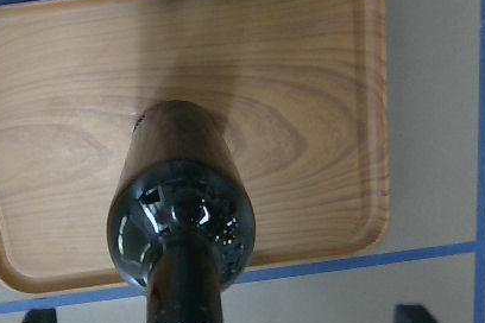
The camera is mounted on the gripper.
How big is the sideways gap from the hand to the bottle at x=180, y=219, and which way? About 12mm to the left.
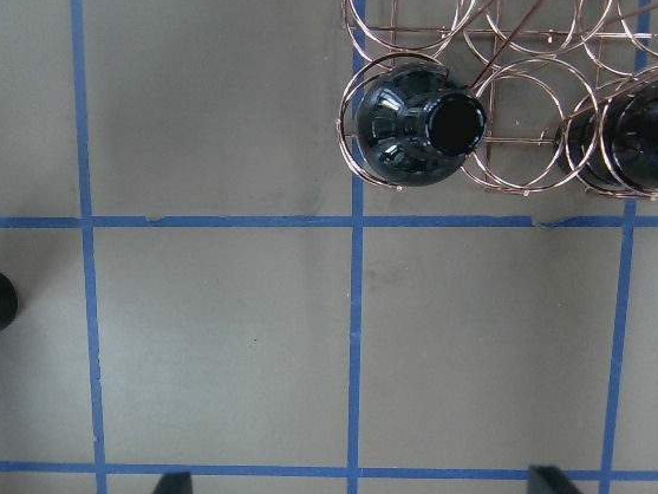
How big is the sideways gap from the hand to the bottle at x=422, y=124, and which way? About 33mm to the right.
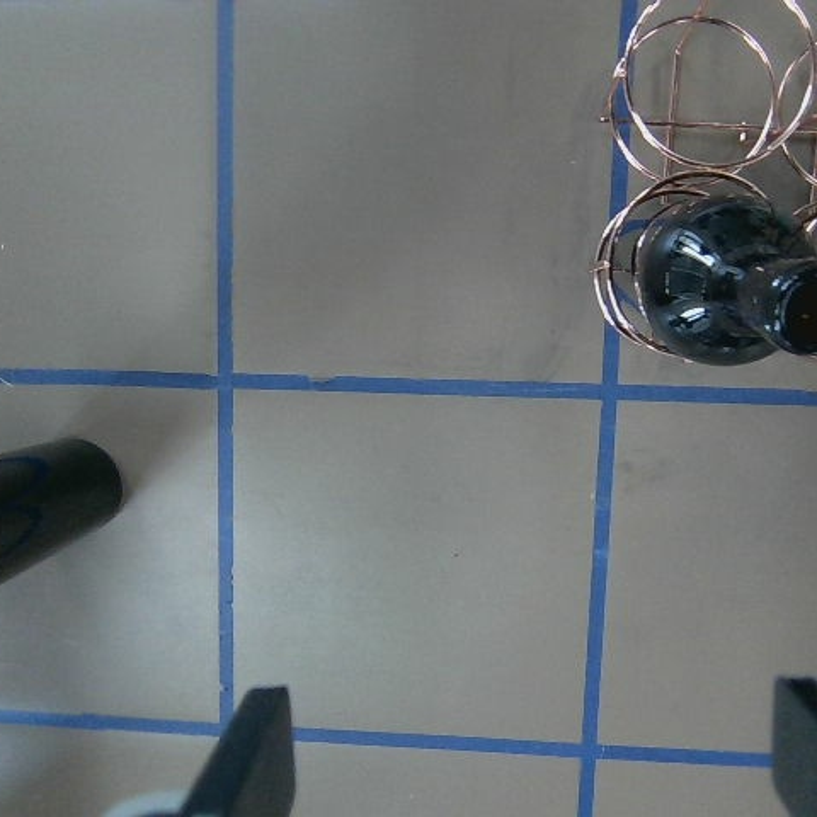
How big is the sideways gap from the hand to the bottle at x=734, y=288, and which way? About 83mm to the right.
